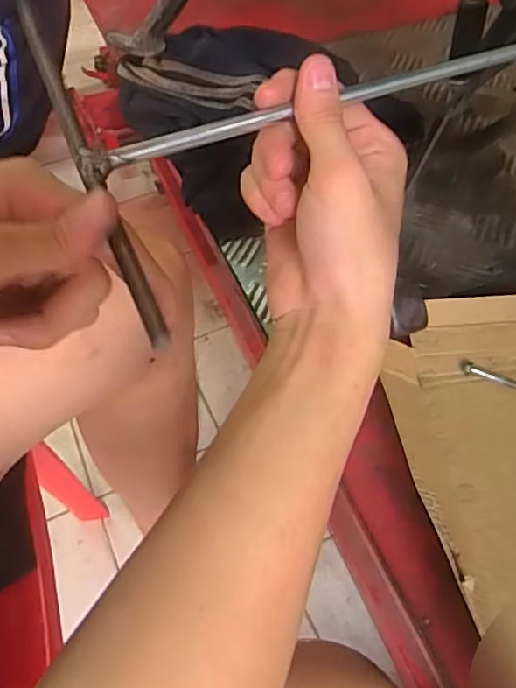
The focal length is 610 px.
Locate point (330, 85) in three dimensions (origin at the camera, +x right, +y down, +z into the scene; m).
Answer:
(0.031, -0.111, 0.253)

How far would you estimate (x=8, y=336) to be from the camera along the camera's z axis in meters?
0.23

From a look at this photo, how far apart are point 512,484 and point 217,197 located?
0.33 m

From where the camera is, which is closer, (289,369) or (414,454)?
(289,369)

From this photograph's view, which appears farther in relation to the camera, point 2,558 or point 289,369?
point 2,558

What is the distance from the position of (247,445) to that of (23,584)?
0.969ft

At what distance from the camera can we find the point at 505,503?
0.38 metres

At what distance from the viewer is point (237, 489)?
0.24 meters

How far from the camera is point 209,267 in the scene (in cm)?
103.7

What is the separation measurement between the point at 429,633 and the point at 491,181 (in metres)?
0.40

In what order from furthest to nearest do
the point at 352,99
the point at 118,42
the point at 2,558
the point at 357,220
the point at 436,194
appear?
1. the point at 436,194
2. the point at 118,42
3. the point at 2,558
4. the point at 352,99
5. the point at 357,220

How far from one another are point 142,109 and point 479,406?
16.15 inches

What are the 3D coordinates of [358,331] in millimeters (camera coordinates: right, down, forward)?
(43, -6, 256)

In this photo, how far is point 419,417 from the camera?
39.9cm

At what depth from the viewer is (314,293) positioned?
26.5 cm

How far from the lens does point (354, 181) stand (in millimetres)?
242

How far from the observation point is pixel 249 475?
244mm

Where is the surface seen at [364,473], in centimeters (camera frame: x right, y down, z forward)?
(6.9, 8.3, 39.7)

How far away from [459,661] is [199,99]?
0.50 m

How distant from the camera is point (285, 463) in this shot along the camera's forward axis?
0.796ft

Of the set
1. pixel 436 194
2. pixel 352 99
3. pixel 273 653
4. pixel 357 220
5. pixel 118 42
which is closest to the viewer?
pixel 273 653

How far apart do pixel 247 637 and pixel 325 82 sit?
0.22 metres

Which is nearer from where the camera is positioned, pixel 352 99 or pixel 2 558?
pixel 352 99
